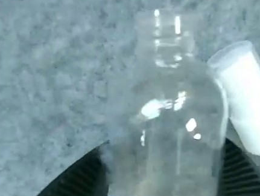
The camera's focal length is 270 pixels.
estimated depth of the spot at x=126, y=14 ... 10.2 cm
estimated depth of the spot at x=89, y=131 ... 12.4 cm
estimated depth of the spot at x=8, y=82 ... 11.5 cm
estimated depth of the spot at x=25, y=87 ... 11.5 cm
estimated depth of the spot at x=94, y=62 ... 11.0 cm
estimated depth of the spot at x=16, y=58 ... 11.0 cm
